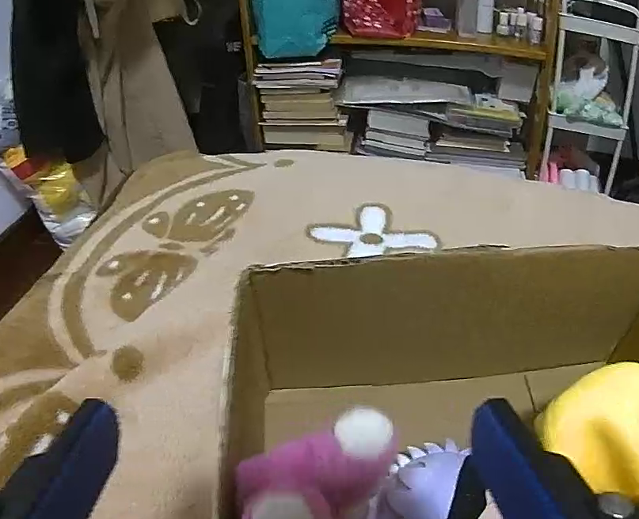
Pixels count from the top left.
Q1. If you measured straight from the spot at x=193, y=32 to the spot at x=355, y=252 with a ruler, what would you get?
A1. Estimated: 92.7 cm.

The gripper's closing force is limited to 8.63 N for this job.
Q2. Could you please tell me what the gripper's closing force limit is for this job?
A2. The gripper's closing force is limited to 8.63 N.

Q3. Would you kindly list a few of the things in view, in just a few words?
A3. Open box, soft toys, blanket, shelves, bags

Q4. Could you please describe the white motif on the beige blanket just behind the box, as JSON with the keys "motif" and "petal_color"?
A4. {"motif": "flower", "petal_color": "white"}

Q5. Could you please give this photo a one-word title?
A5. Toys

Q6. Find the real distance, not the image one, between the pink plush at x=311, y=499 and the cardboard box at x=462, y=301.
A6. 13.8 cm or so.

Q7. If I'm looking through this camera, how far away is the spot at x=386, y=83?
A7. 108.7 cm.

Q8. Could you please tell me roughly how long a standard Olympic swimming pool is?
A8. A standard Olympic swimming pool is 50 metres long.

